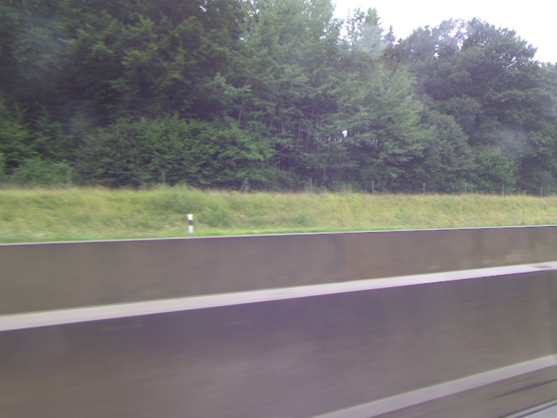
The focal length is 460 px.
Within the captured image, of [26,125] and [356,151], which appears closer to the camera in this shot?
[26,125]

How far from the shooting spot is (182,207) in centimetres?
2669

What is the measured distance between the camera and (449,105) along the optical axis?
192 feet

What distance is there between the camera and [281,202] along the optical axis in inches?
1169

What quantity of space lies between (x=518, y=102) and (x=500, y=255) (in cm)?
5977

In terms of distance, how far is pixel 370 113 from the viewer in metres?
44.3

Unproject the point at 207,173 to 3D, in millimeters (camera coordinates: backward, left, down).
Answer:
(-38226, 5687, -2801)

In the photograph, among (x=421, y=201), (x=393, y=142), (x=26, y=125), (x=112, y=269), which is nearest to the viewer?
(x=112, y=269)

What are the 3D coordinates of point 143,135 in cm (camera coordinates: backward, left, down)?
(-3692, 1041, -551)

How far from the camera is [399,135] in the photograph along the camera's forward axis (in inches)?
1807

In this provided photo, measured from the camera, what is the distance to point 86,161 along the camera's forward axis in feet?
115

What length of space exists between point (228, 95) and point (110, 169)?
12.8 metres

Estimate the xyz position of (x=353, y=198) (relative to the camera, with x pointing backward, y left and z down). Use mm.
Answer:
(-32331, -5361, -743)

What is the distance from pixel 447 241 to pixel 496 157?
54487mm

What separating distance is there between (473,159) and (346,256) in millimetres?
52908

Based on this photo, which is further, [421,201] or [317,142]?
[317,142]

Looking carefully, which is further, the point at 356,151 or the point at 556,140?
the point at 556,140

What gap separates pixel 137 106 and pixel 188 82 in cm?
514

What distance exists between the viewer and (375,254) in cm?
614

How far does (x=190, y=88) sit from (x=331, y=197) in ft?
77.8

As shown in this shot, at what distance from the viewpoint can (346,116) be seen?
43813mm

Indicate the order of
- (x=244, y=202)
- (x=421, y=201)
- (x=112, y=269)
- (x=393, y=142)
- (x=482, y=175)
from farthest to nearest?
(x=482, y=175)
(x=393, y=142)
(x=421, y=201)
(x=244, y=202)
(x=112, y=269)

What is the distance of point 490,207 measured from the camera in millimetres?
36485
